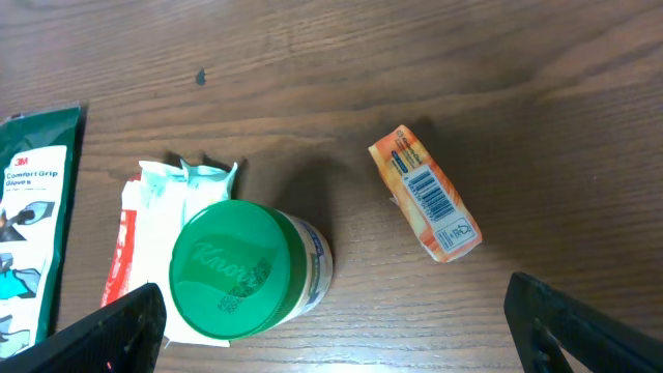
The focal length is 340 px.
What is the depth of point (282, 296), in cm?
15.0
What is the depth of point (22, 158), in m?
0.31
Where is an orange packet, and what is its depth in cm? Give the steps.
Position in the image: (429, 201)
Opposite edges: (387, 134), (462, 255)
Span in pixels = sqrt((462 - 387)^2 + (255 - 134)^2) = 142 px
Real span ≈ 7.4 cm
Depth = focal length * real span / span in pixels = 340 * 7.4 / 142 = 17.7 cm
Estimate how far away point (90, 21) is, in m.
0.35
